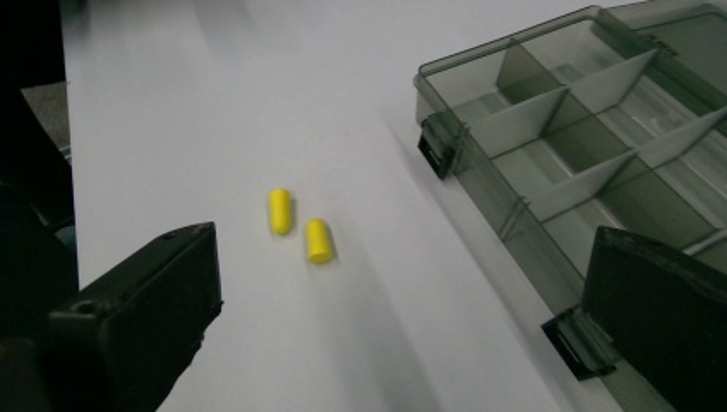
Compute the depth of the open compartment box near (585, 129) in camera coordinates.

19.5cm

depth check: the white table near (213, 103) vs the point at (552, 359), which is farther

the white table near (213, 103)

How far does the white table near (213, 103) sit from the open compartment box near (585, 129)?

23.8cm

